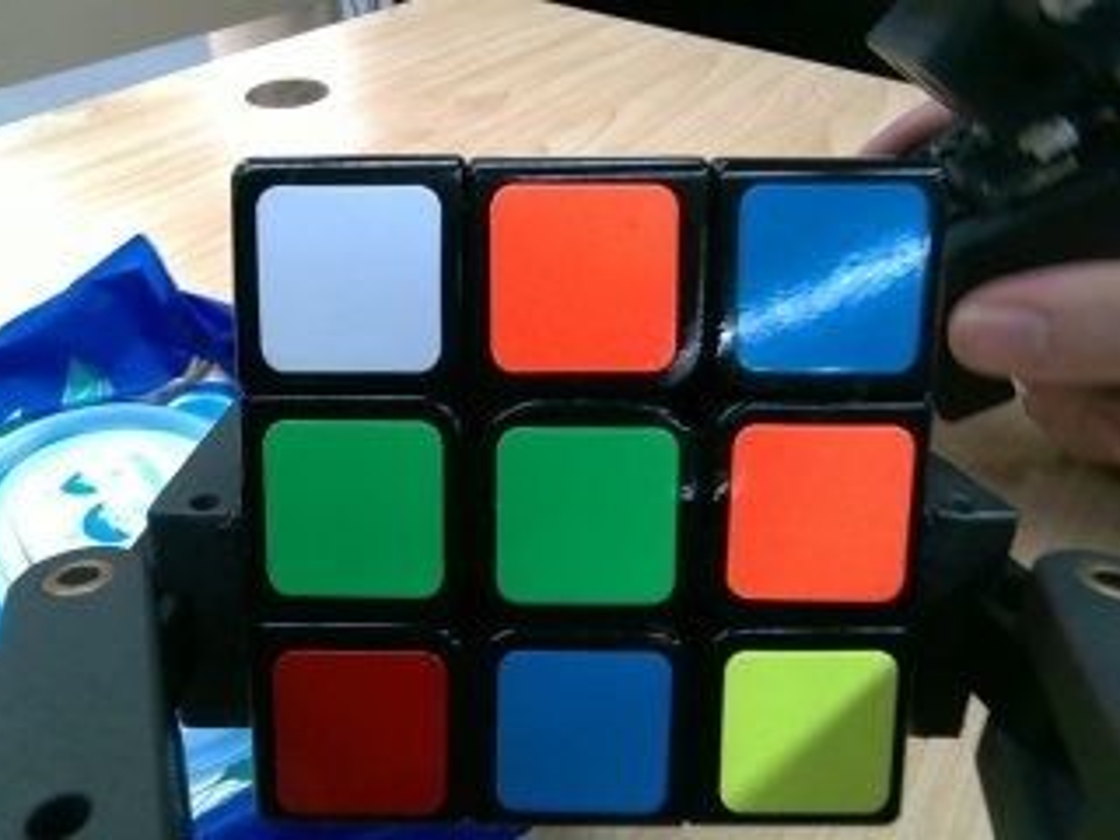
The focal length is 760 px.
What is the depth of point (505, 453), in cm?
7.0
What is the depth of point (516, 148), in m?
0.388
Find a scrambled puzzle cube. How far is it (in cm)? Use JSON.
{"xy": [589, 355], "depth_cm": 6.8}
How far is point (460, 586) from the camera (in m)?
0.072
